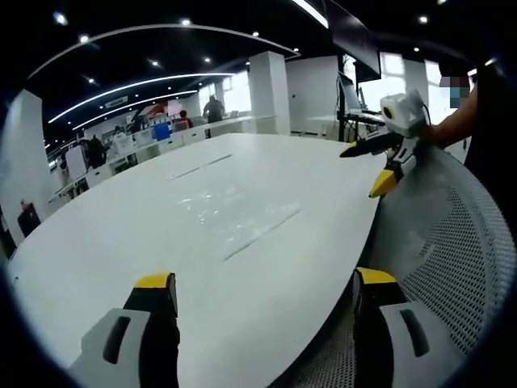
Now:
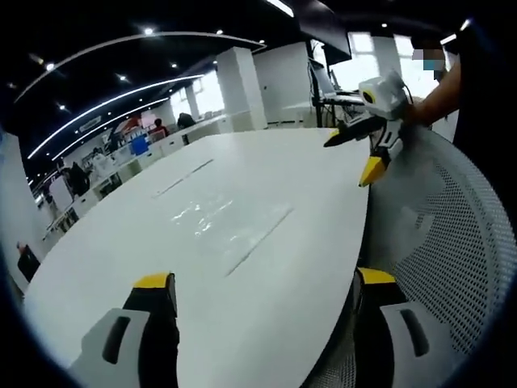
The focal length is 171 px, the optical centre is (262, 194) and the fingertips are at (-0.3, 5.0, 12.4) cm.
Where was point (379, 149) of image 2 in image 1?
[392, 163]
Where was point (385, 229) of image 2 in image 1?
[388, 240]
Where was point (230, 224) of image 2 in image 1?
[237, 215]
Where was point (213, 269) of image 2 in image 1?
[213, 254]
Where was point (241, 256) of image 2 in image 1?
[243, 244]
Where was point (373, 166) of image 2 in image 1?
[385, 179]
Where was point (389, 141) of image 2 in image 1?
[403, 157]
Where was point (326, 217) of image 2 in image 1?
[332, 221]
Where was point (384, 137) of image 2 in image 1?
[399, 152]
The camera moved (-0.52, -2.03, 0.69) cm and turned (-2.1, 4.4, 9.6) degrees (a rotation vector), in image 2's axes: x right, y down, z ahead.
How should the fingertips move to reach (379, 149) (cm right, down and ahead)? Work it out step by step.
Same point in image 1: (392, 163)
Lens distortion: too large to triangulate
Estimated depth: about 20.8 cm
Right of the camera: about 17.7 cm
Down from the camera: about -6.8 cm
From the fingertips = (right, down, depth) - fingertips = (17.7, -6.8, 20.8) - (-0.3, 5.0, 12.4) = (18.0, -11.8, 8.4) cm
Between the fingers? no
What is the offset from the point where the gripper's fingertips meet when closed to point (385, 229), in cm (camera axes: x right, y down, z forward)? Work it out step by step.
Same point in image 1: (388, 240)
Lens distortion: too large to triangulate
Estimated depth: about 20.2 cm
Right of the camera: about 18.4 cm
Down from the camera: about 5.3 cm
From the fingertips = (right, down, depth) - fingertips = (18.4, 5.3, 20.2) - (-0.3, 5.0, 12.4) = (18.7, 0.3, 7.8) cm
Between the fingers? no
